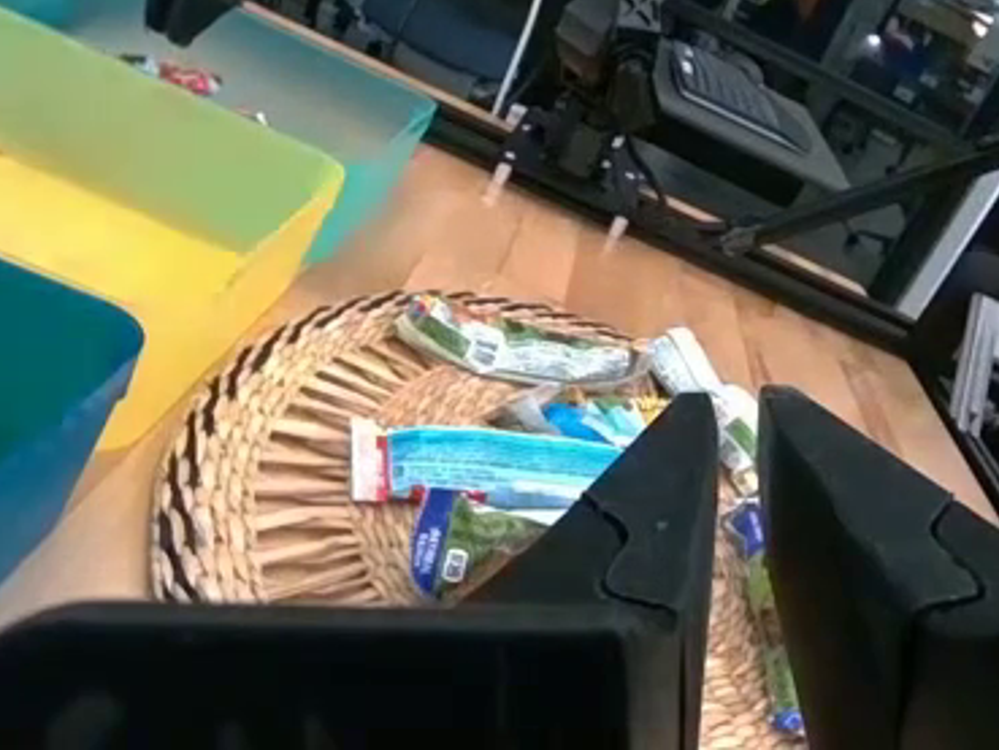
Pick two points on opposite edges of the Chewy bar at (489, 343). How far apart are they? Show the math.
Real span ≈ 11.8 cm
Endpoints: (400, 319), (627, 380)
Apparent span = sqrt((627 - 400)^2 + (380 - 319)^2) = 235 px
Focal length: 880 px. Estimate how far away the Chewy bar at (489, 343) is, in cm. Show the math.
Distance = focal length * real span / apparent span = 880 * 11.8 / 235 = 44.2 cm
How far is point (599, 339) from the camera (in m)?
0.493
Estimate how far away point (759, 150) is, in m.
1.048
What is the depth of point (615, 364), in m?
0.455
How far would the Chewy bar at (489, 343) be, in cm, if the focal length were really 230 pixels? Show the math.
Distance = focal length * real span / apparent span = 230 * 11.8 / 235 = 11.5 cm
